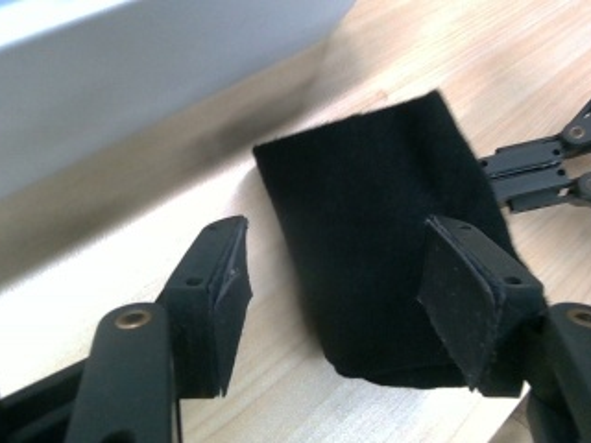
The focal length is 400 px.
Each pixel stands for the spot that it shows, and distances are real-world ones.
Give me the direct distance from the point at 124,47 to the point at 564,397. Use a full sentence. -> The real-world distance between the point at 124,47 and the point at 564,397 is approximately 4.3in.
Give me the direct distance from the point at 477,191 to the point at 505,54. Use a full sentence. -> The real-world distance between the point at 477,191 and the point at 505,54 is approximately 5.6in.
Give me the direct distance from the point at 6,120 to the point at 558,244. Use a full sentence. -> The real-world distance between the point at 6,120 and the point at 558,244 is approximately 9.3in.
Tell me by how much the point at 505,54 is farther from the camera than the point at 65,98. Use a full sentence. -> Along the depth axis, the point at 505,54 lies beyond the point at 65,98 by 5.1in.
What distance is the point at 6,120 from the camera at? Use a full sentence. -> From where the picture was taken, the point at 6,120 is about 3.5in away.
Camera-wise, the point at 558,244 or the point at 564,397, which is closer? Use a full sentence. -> Of the point at 558,244 and the point at 564,397, the shallower in depth is the point at 564,397.
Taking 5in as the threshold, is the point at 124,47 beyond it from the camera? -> Nope.
